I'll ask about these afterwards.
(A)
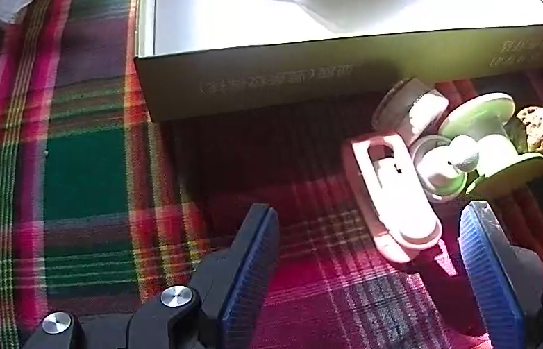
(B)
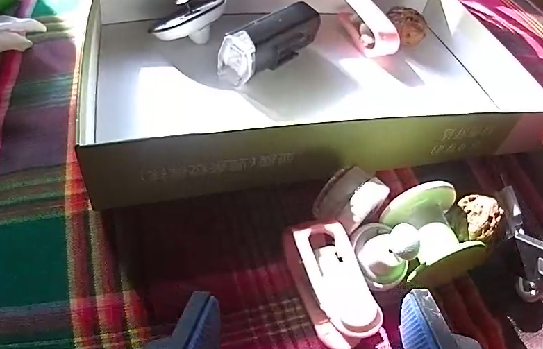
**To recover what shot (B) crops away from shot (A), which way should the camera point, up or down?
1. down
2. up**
1. down

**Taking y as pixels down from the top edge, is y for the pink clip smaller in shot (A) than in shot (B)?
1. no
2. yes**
2. yes

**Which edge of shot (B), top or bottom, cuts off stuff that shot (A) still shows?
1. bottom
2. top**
1. bottom

